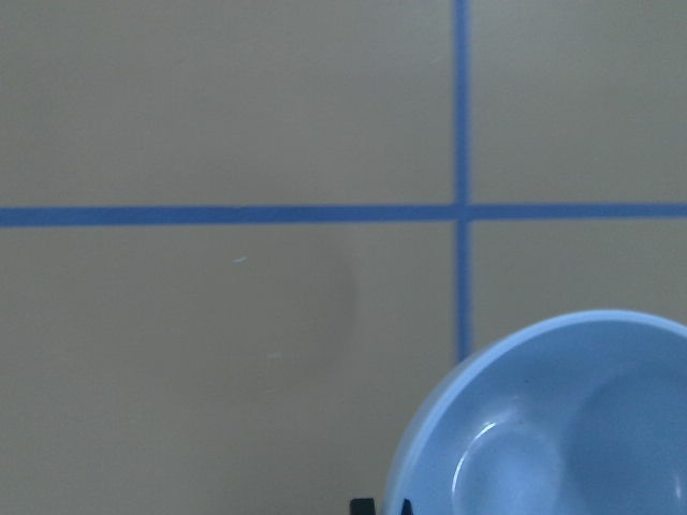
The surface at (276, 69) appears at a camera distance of 11 inches.
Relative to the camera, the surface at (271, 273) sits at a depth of 11 inches.
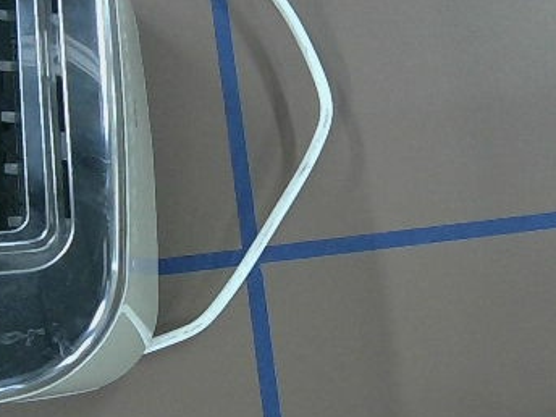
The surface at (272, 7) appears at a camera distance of 19 inches.
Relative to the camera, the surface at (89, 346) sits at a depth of 10 inches.
